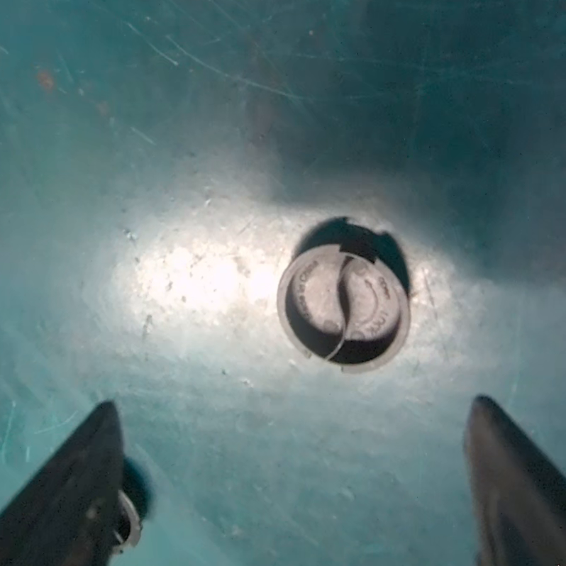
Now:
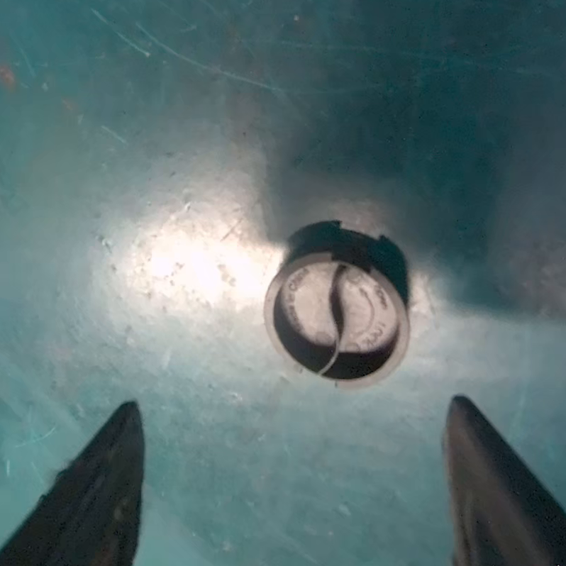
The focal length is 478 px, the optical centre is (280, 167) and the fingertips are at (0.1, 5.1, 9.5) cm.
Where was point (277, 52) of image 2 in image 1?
[293, 63]
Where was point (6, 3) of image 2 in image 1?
[48, 16]
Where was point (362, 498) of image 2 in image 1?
[364, 483]
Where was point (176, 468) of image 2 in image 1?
[189, 454]
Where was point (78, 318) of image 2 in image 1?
[102, 307]
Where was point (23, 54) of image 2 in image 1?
[62, 61]
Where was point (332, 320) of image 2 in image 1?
[339, 309]
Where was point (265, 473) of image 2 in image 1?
[273, 458]
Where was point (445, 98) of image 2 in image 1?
[444, 105]
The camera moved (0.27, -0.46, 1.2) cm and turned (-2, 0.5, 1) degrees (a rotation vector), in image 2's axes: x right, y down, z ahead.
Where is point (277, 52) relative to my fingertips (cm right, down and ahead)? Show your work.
Same point in image 1: (293, 63)
Lens distortion: small, but non-square pixels can throw off triangulation
Depth by eye ≈ 11.0 cm
Right of the camera = (x − centre x) × depth / focal length = (277 − 280) × 11.0 / 478 = -0.1 cm
Down from the camera = (y − centre y) × depth / focal length = (52 − 167) × 11.0 / 478 = -2.6 cm
From the fingertips = (right, down, depth) − fingertips = (-0.1, -2.6, 11.0) − (0.1, 5.1, 9.5) = (-0.2, -7.7, 1.5) cm
Between the fingers? no
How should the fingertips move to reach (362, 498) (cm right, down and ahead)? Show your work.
Same point in image 1: (364, 483)
Lens distortion: small
Without the rotation = (364, 483) rotated by (2, -0.5, -1) degrees = (363, 458)
Disparity in y = 458 − 498 = -40 px
Pixels from centre = 458 − 167 = 291 px
Depth = (focal length × move down − pixels from centre × move ahead) / disparity = (478 × (-0.46) − 291 × 1.2) / (-40) = (-219.88 − 349.2) / (-40) = -569.08 / (-40) = 14.2 cm
Right of the camera ≈ 2.4 cm
Down from the camera ≈ 9.2 cm
From the fingertips = (right, down, depth) − fingertips = (2.4, 9.2, 14.2) − (0.1, 5.1, 9.5) = (2.3, 4.1, 4.7) cm
Between the fingers? no
